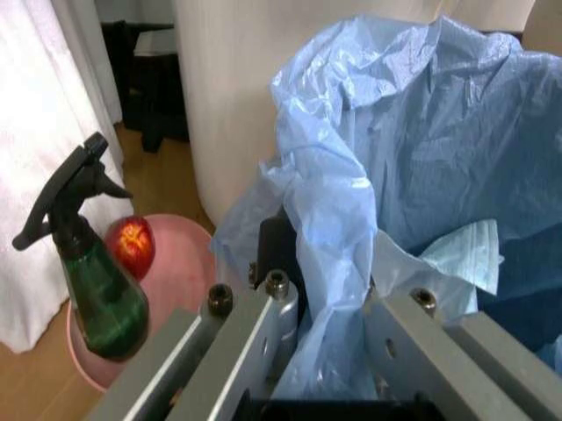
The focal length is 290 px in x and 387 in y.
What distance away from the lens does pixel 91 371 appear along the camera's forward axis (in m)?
0.35

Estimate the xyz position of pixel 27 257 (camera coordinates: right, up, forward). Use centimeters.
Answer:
(-29.3, -4.0, 32.7)

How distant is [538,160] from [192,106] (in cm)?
35.4

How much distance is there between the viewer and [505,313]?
0.648 ft

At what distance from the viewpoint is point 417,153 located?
0.18 metres

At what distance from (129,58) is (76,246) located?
0.46 m

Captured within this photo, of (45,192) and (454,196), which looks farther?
(45,192)

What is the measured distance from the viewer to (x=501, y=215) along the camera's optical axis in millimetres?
194

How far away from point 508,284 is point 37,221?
361 mm

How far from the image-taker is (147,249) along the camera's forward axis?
1.319 ft

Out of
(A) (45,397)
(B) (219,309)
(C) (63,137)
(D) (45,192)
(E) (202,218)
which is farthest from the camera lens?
(E) (202,218)

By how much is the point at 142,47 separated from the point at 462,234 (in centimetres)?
66.3

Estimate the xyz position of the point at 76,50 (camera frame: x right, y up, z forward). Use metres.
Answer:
(-0.234, 0.141, 0.325)

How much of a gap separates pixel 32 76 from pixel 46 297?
8.42 inches

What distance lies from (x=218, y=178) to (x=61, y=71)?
201 millimetres

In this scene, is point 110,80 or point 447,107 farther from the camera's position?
point 110,80

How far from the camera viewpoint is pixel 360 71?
0.12m

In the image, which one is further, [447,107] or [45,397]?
[45,397]

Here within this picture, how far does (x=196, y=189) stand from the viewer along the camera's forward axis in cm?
53.5

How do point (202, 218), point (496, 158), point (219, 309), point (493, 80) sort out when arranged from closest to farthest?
point (219, 309) < point (493, 80) < point (496, 158) < point (202, 218)

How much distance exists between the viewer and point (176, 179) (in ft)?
1.77

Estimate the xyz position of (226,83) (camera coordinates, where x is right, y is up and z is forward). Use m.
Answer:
(-0.058, 0.106, 0.311)

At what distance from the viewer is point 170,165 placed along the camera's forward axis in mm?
553
